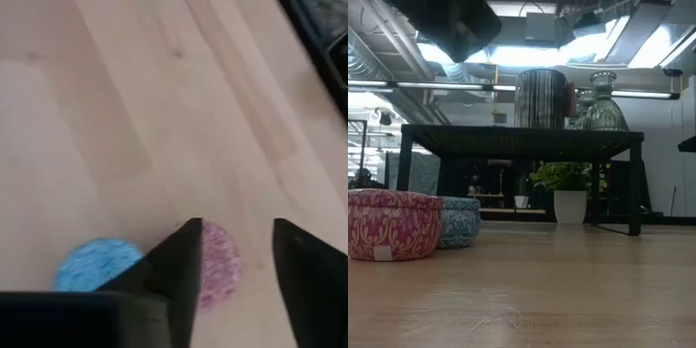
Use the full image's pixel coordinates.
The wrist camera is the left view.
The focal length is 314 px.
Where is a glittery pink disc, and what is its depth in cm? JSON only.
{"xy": [220, 266], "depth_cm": 21.2}
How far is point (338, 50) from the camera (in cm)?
28.8
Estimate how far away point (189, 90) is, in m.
0.28
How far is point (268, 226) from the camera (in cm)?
26.7
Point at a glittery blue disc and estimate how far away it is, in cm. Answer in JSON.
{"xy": [95, 266], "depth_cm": 20.0}
